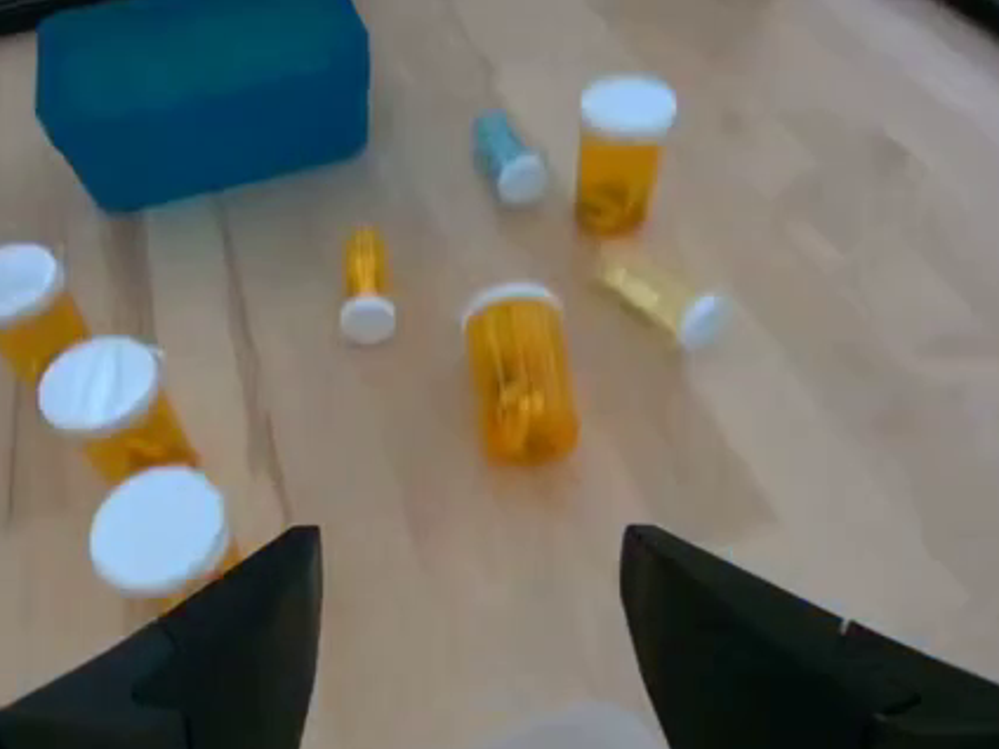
If the photo is revealed on screen with a downward wipe, which of the white cap located at (161, 535) or the pale round cap located at (102, 380) shows up first?
Answer:
the pale round cap
Which side of the frame, left or right, holds the pale round cap located at (102, 380)?
Answer:
left
Using top-left origin pixel coordinates, which of the pale round cap located at (102, 380) or the white cap located at (161, 535) has the minimum vertical coordinate?
Answer:
the pale round cap
Moving the pale round cap located at (102, 380) which way, right or left, would make it more off-centre in the picture?
Answer:
left
